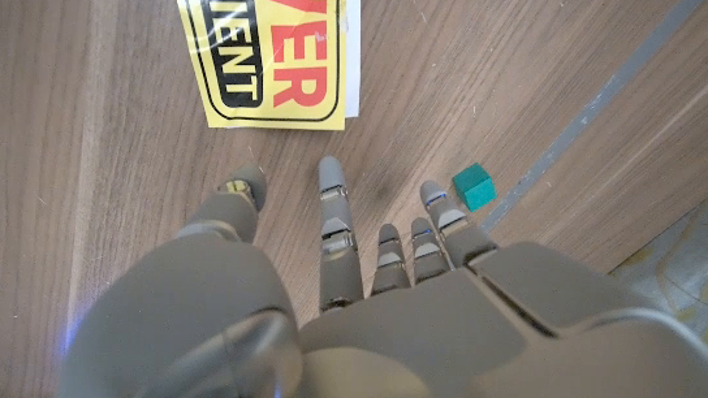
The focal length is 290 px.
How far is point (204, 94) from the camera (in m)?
0.192
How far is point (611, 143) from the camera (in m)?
0.287
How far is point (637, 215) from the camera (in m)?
0.358
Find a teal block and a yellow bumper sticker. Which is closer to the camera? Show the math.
Teal block: pixel (474, 182), depth ≈ 25.7 cm
Yellow bumper sticker: pixel (266, 31), depth ≈ 18.1 cm
Depths: 18.1 < 25.7
Closer to the camera: yellow bumper sticker
